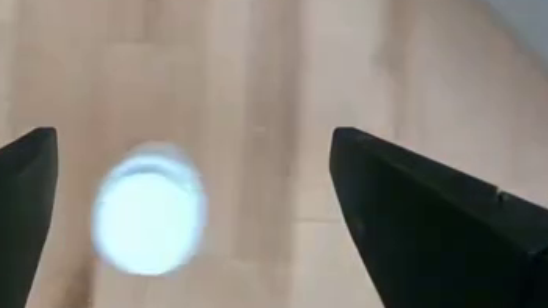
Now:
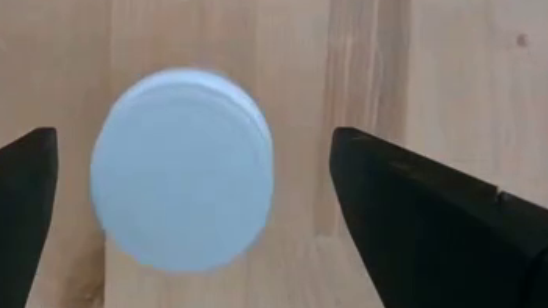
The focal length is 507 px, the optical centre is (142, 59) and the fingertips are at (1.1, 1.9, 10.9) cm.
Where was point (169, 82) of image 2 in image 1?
[144, 159]
